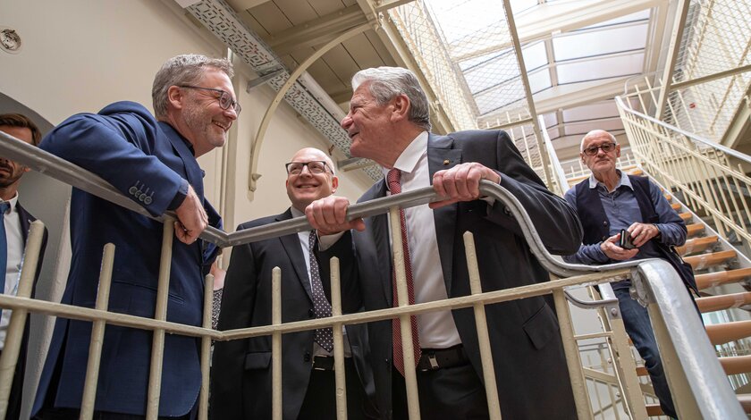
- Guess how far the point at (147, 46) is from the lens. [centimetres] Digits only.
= 229.1
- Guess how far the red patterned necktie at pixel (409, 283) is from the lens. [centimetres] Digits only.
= 119.1
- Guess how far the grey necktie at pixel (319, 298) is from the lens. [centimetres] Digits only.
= 158.6
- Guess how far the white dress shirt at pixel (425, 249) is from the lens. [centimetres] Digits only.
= 122.9
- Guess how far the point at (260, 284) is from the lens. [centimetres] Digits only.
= 155.7
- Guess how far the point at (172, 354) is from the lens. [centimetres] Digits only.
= 107.9
